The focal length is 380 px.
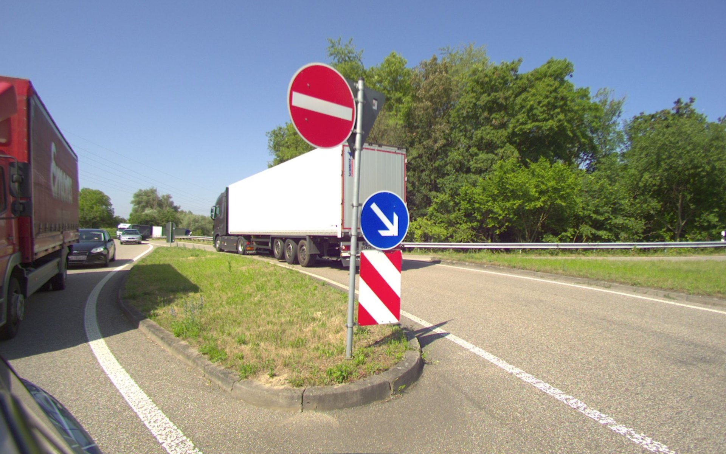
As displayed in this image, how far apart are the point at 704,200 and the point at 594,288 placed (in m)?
27.1

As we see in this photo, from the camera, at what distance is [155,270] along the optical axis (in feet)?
40.2

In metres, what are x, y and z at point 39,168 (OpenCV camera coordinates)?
(-5.19, -0.90, 6.17)

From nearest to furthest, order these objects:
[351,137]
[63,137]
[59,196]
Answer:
[351,137], [59,196], [63,137]

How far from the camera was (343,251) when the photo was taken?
13.9 metres

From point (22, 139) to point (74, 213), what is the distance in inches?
240

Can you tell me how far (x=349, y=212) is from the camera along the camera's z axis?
1080 cm

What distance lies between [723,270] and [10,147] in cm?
1677

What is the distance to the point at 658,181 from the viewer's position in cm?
2624

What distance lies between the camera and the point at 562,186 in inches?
1043

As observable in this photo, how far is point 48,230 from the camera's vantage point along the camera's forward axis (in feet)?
22.3

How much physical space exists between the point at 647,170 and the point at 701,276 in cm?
2227

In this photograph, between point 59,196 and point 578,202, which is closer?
point 59,196

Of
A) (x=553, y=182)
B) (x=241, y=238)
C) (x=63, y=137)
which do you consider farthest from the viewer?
(x=553, y=182)

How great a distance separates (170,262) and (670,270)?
677 inches

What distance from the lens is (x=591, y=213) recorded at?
26.6m

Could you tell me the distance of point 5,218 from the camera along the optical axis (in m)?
4.43

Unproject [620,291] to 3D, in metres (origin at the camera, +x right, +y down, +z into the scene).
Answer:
(5.89, 1.44, 8.44)

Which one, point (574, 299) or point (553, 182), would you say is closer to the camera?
point (574, 299)

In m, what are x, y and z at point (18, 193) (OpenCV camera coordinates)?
(-4.90, -0.46, 5.45)

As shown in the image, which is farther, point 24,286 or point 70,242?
point 70,242

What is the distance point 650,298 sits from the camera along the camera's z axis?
769cm

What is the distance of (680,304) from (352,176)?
24.7 feet
